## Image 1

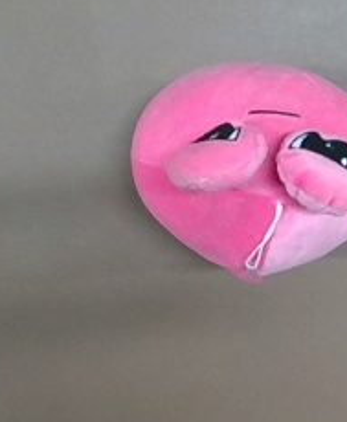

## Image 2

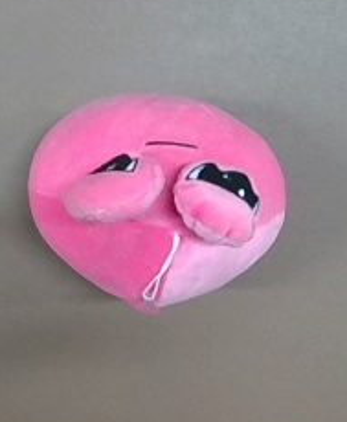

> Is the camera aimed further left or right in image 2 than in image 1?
right
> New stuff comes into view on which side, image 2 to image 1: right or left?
left
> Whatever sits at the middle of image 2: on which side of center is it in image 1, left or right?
right
